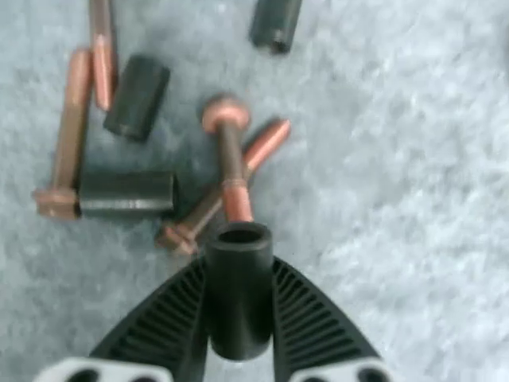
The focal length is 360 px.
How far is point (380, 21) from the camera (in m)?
0.176
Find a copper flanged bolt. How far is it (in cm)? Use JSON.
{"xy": [57, 202], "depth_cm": 13.4}
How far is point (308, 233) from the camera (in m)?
0.151
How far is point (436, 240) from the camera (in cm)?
15.7
